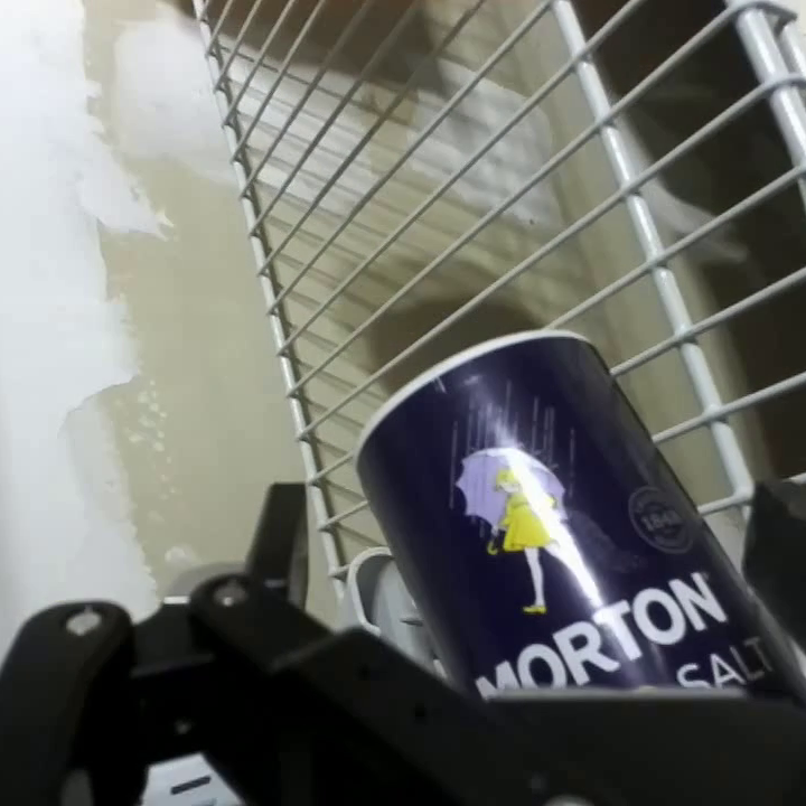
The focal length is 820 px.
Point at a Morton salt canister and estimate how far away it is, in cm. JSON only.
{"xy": [572, 578], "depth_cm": 19.1}
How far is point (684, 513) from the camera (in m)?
0.203
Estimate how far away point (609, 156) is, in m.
0.263
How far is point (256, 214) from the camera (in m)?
0.495
